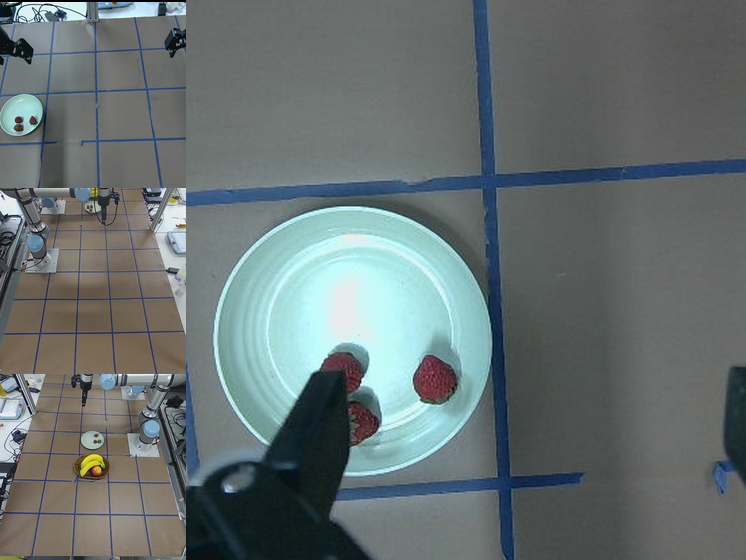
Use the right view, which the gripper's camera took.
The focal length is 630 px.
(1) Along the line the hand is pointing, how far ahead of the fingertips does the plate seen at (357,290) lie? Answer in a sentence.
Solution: The forward offset of the plate seen at (357,290) from the gripper's fingertips along the gripper's axis is 11.6 inches.
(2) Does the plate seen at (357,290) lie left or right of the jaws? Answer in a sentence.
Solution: With the gripper as reference, the plate seen at (357,290) sits to the left.
